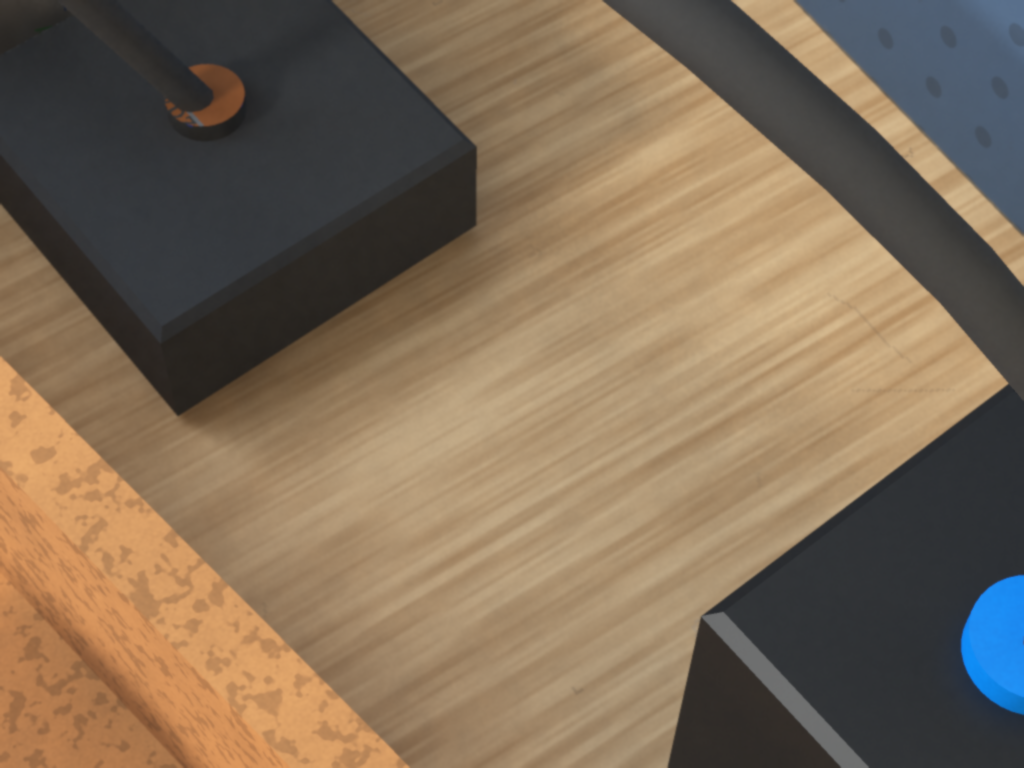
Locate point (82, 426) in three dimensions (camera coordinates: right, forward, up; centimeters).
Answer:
(-8.9, 43.1, -0.9)

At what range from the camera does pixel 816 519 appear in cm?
42.3

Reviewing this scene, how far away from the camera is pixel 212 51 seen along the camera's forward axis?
44.3 centimetres

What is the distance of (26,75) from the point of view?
1.439ft

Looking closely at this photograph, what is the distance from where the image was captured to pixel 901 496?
11.32 inches

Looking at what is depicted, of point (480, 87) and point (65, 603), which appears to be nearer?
point (65, 603)

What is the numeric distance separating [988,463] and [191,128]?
200mm

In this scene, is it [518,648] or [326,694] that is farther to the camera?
[518,648]

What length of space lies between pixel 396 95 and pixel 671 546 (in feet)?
0.363

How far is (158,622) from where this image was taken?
0.326 meters

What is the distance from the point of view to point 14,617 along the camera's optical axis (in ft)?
1.329

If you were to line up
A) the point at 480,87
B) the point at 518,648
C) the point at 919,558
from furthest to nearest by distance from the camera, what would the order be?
the point at 480,87 → the point at 518,648 → the point at 919,558

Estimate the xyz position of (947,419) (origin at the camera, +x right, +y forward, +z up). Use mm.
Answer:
(91, 436, -7)

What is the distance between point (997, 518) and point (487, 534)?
0.499 feet

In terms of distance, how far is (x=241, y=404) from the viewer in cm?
43.5

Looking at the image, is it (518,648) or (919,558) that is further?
(518,648)

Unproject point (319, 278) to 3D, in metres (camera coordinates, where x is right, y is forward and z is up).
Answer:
(-0.040, 0.429, 0.022)

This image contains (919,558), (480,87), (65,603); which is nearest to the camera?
(919,558)

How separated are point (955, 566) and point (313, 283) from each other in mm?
184

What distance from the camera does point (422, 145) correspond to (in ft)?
1.413

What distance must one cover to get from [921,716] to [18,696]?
19.4 cm

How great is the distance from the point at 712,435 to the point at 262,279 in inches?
3.87

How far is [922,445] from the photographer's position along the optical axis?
1.418ft
